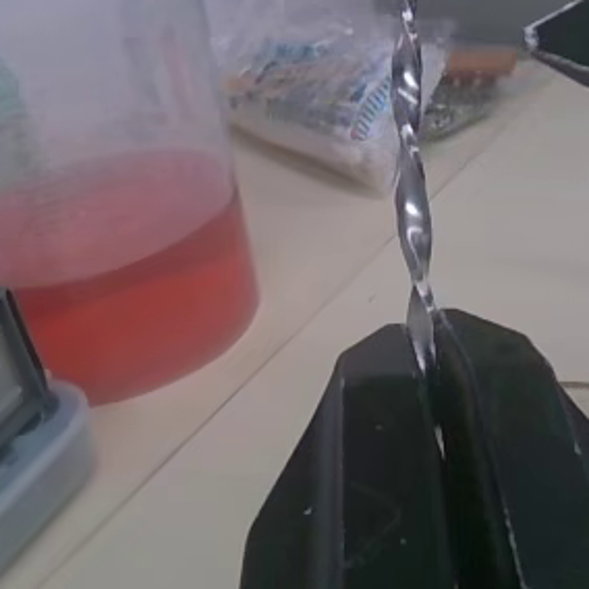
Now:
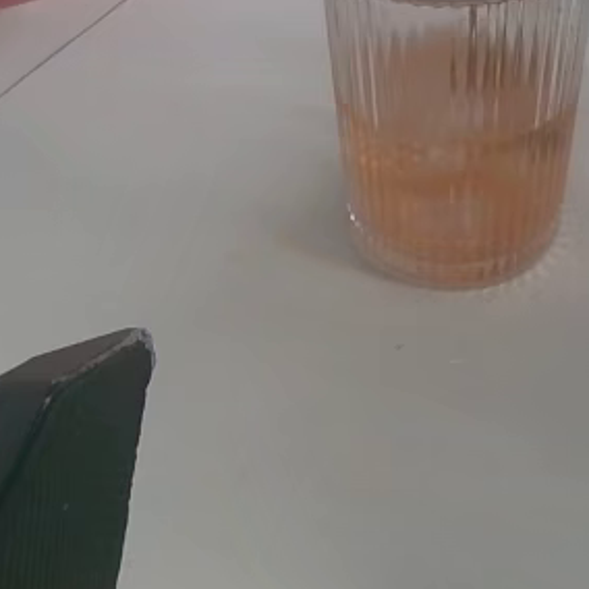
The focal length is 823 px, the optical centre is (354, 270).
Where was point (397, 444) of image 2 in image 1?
out of view
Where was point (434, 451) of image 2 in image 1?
out of view
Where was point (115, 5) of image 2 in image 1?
[227, 398]
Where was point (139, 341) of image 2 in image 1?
on the gripper
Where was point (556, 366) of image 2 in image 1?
out of view
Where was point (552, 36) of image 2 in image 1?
out of view
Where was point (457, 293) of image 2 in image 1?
out of view
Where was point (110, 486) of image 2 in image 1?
on the gripper
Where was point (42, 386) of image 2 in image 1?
on the gripper
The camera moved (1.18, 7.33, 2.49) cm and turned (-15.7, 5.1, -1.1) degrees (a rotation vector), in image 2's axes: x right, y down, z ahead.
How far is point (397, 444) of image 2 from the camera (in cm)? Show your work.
Match in image 1: out of view, so can't triangulate
Depth ≈ 20.3 cm
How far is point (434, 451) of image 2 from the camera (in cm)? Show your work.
Match in image 1: out of view, so can't triangulate
Depth ≈ 20.1 cm
